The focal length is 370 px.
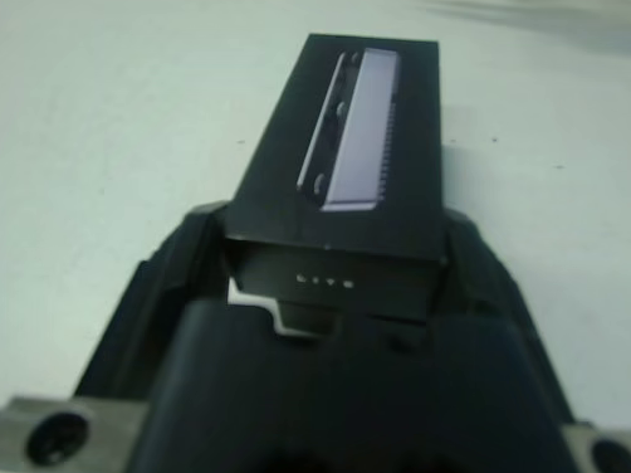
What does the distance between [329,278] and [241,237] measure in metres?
0.02

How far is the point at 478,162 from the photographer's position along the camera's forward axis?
0.570 feet

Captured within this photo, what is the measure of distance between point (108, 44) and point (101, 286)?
169 mm

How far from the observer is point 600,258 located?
144 mm

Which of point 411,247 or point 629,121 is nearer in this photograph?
point 411,247

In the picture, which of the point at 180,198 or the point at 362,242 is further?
the point at 180,198

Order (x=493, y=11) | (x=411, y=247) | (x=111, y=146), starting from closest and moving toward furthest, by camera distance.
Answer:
(x=411, y=247) < (x=111, y=146) < (x=493, y=11)

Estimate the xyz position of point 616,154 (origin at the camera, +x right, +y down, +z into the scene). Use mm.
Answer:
(149, -41, 180)

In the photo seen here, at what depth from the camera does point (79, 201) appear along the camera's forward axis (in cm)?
16.2

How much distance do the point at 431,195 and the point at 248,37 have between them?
201mm

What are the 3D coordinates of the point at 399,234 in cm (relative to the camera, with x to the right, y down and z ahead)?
(2.0, 0.0, 8.9)

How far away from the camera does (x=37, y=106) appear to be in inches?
7.67

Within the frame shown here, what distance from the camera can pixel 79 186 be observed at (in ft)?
0.55

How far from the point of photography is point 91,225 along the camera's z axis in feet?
0.51

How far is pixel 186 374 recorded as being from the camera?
0.05 meters

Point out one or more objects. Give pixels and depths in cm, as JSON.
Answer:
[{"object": "glossy greyish strip", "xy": [358, 127], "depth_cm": 11.5}]

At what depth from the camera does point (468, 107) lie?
0.20 meters

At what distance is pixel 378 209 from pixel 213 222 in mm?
42
